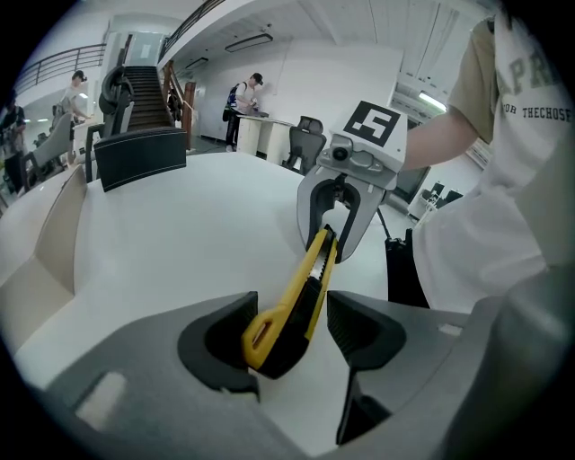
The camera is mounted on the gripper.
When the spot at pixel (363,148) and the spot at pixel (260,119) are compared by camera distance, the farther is the spot at pixel (260,119).
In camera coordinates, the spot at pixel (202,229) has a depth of 0.15m.
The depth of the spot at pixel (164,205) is 0.16m.
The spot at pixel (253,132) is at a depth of 2.17m.
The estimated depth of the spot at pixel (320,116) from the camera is 1.85m.
